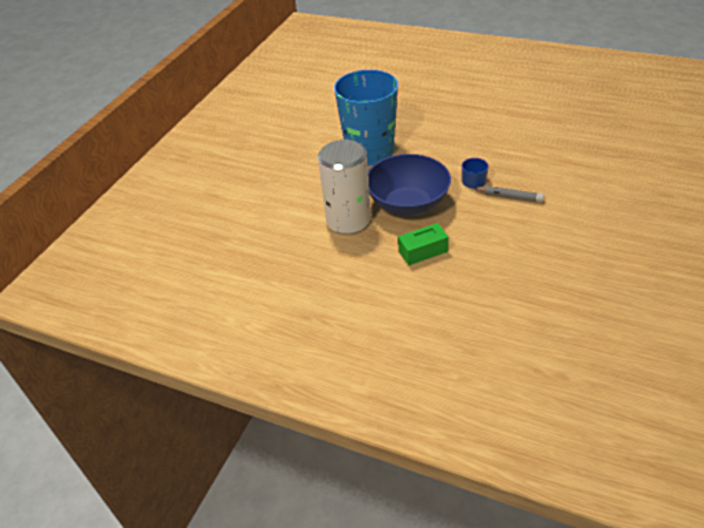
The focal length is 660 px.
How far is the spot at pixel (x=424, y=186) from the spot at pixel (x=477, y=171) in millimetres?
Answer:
92 millimetres
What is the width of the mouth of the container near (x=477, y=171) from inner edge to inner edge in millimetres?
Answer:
38 millimetres
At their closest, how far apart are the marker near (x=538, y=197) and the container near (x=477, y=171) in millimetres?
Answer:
7 millimetres
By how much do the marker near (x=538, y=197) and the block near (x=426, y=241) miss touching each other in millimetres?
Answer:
115 millimetres
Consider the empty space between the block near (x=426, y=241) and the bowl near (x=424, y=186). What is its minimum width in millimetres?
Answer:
29 millimetres
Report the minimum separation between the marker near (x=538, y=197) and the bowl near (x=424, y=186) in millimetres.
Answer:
50 millimetres
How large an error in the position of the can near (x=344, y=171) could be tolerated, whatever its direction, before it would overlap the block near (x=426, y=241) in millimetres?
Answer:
66 millimetres
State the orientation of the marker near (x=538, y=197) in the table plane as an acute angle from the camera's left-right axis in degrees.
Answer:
18°
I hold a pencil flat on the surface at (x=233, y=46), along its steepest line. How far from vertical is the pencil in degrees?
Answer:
0°
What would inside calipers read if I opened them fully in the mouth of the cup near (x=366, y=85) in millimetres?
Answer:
94 millimetres
